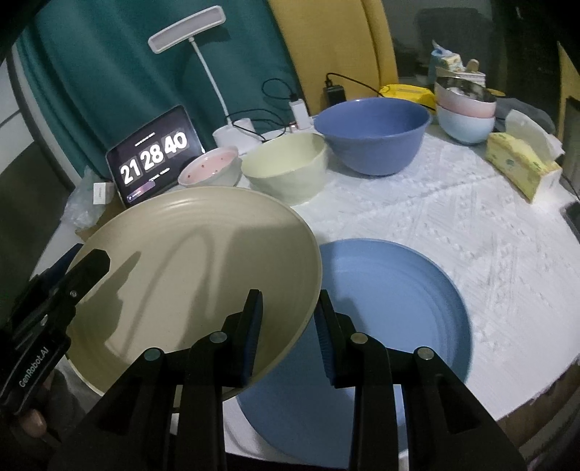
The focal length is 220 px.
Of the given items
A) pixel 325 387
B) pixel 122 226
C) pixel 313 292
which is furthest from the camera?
pixel 122 226

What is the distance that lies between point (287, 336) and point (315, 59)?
0.49 m

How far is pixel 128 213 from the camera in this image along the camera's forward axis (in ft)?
0.57

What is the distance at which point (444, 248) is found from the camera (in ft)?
0.62

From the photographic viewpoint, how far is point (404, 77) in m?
0.54

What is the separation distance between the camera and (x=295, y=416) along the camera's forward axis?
130 mm

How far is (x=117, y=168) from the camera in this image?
0.42 m

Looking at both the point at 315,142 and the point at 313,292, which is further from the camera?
the point at 315,142

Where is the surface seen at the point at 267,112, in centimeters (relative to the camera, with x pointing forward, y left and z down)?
(47.2, 4.8, -29.5)

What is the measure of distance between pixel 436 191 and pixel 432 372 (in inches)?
10.13

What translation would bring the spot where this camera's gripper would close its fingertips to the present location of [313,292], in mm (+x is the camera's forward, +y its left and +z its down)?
(-16, -12, -7)

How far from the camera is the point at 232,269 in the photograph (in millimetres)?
168

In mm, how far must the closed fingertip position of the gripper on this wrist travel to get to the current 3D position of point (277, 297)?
12

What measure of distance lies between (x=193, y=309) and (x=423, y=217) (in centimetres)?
25.2

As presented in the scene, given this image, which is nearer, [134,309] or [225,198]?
[134,309]

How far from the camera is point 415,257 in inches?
6.86

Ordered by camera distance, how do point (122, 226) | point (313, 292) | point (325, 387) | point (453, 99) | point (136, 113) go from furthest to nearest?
point (136, 113), point (453, 99), point (122, 226), point (325, 387), point (313, 292)

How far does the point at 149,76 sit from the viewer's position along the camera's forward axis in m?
0.37

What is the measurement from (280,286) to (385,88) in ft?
1.57

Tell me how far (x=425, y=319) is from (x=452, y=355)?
0.137 feet

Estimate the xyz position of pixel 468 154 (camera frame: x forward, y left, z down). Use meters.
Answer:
(0.259, -0.300, -0.135)

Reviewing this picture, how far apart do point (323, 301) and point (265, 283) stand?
0.06 metres

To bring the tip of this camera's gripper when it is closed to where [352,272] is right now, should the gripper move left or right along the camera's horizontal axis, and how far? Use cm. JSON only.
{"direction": "right", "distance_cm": 5.9}

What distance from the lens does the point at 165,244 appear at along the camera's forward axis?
7.25 inches

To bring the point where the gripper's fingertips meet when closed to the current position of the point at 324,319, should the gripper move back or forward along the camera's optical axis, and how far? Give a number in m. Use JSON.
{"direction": "back", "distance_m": 0.037}

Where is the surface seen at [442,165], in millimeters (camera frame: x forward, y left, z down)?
(267, -234, -108)

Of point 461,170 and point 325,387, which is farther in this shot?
point 461,170
